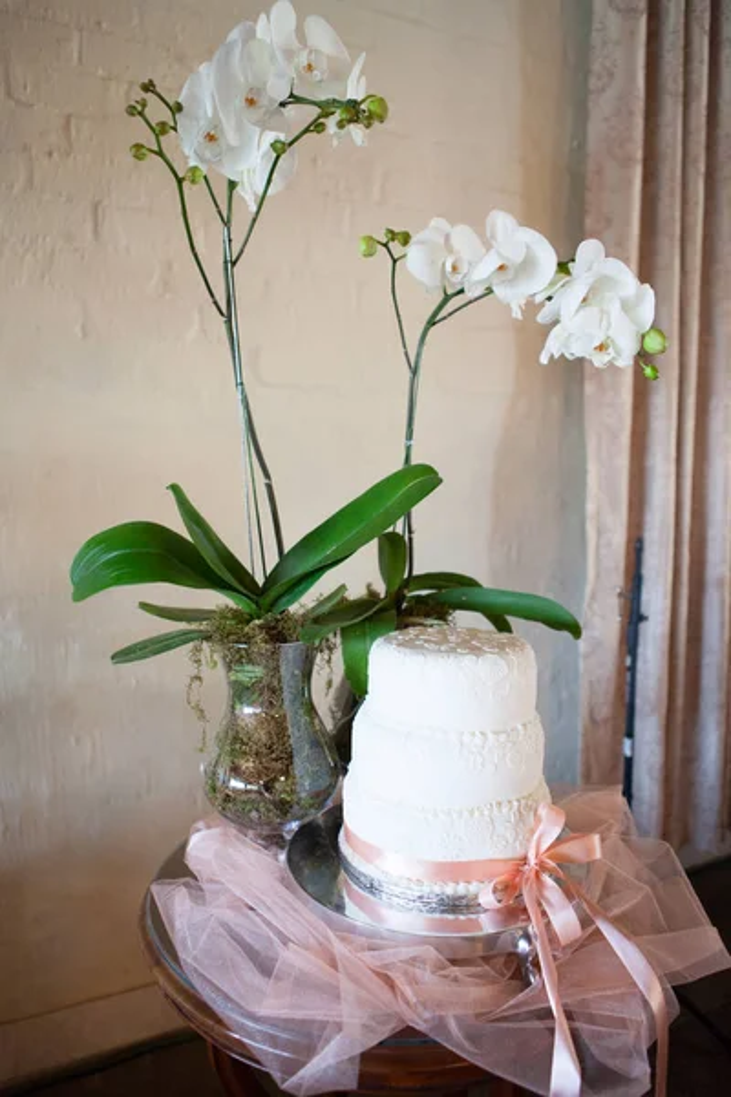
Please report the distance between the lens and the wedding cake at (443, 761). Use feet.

3.5

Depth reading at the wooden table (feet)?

3.4

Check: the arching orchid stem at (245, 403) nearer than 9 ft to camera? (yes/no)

yes

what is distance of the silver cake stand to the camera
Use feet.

3.6

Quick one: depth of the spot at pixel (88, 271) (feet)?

5.5

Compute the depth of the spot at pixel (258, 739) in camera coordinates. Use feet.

4.1

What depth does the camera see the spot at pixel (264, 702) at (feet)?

4.1

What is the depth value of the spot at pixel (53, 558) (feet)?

5.5

